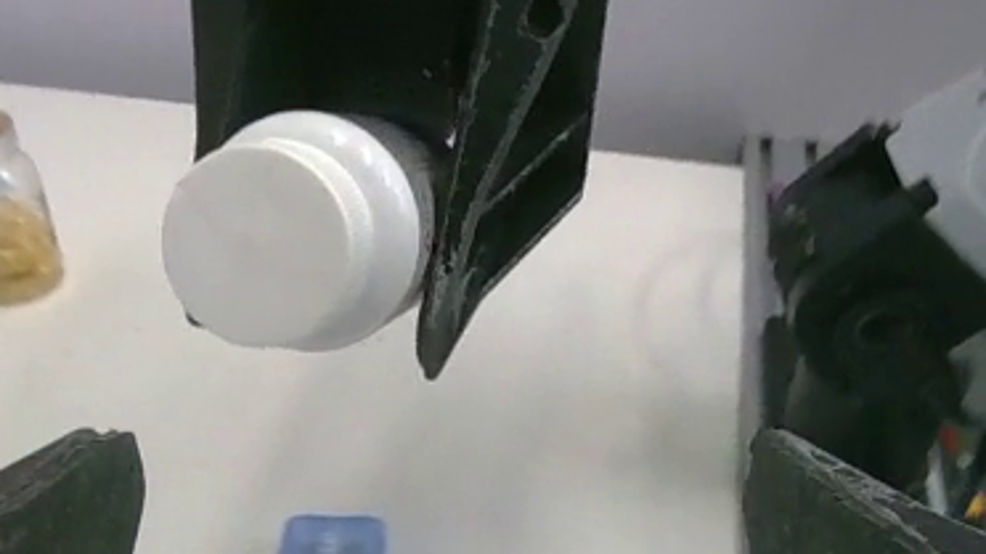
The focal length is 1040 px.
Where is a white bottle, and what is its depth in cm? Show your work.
Location: (303, 226)
Endpoints: (166, 219), (430, 241)
Apparent span = sqrt((430 - 166)^2 + (241 - 219)^2) = 265 px
True span: about 5.3 cm
Depth = focal length * true span / apparent span = 1040 * 5.3 / 265 = 20.8 cm
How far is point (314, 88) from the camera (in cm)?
27.8
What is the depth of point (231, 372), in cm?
51.6
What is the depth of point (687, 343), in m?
0.54
